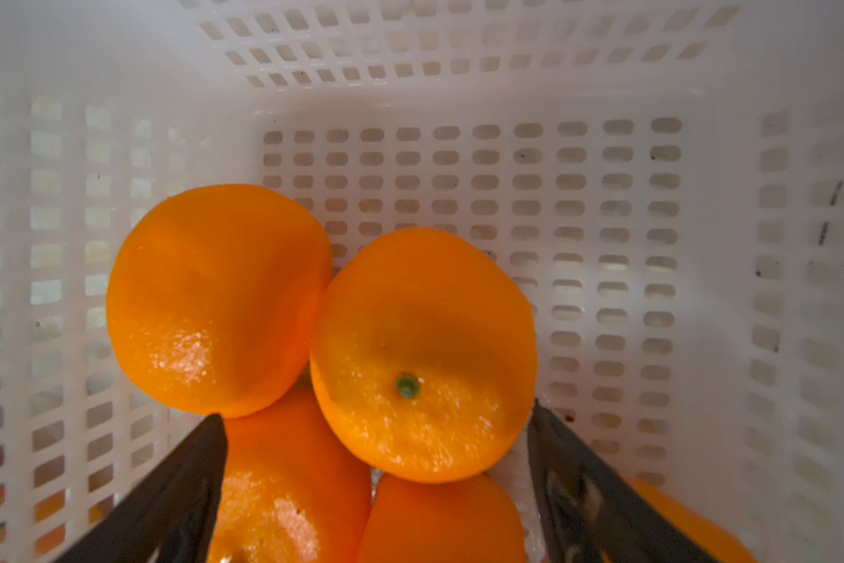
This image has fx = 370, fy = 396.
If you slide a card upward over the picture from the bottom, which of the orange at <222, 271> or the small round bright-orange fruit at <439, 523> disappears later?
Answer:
the orange
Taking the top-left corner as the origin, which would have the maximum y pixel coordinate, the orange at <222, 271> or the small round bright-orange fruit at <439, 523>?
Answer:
the small round bright-orange fruit
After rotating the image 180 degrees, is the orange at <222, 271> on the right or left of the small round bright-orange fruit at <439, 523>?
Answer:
right
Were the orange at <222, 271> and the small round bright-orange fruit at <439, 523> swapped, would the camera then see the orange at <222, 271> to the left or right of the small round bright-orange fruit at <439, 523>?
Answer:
right
